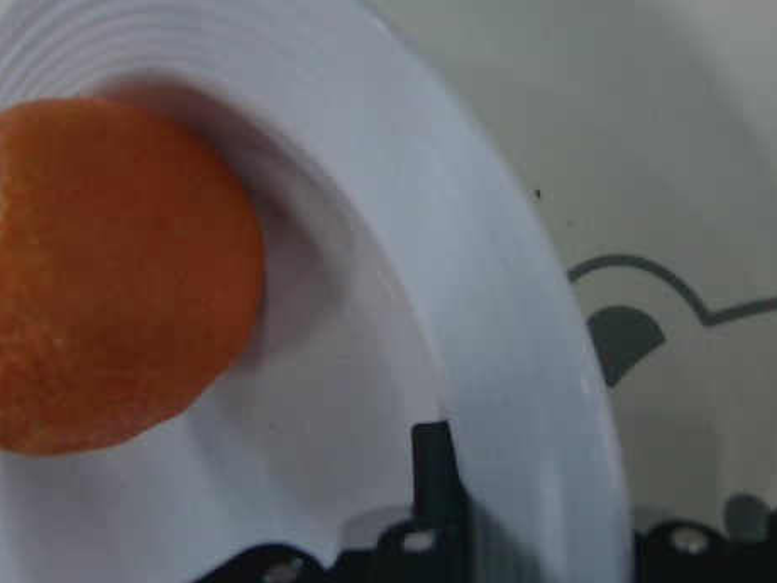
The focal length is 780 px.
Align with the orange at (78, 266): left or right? left
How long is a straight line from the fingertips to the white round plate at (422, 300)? 2.1 inches
